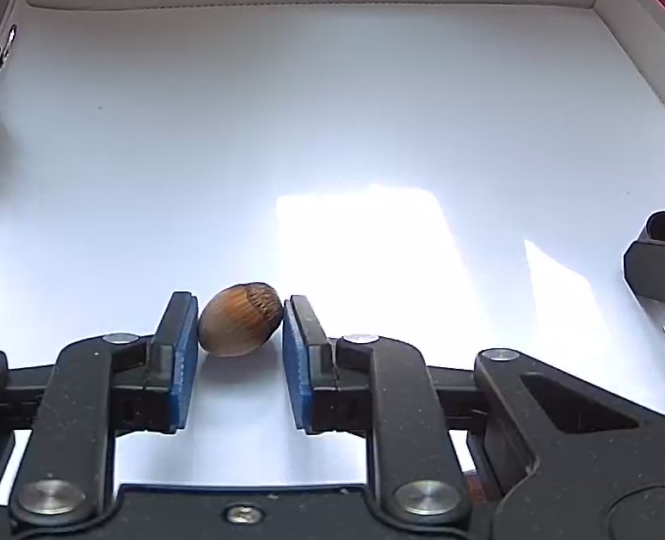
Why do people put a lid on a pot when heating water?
A lid keeps the heat in, so the water boils sooner.
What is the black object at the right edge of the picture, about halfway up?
A black part with a dark round hole, partly cut off
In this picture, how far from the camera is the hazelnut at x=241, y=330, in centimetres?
roughly 16.0 cm
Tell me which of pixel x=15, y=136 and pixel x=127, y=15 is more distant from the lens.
pixel x=127, y=15
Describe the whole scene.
A black gripper with blue pads has its two jaws on either side of a brown nut. Below is a plain white surface with raised edges, and bright patches of light fall across it.
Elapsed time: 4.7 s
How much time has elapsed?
4.7 seconds have elapsed.
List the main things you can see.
Hazelnut, black gripper with blue pads, white surface, black part at the right edge
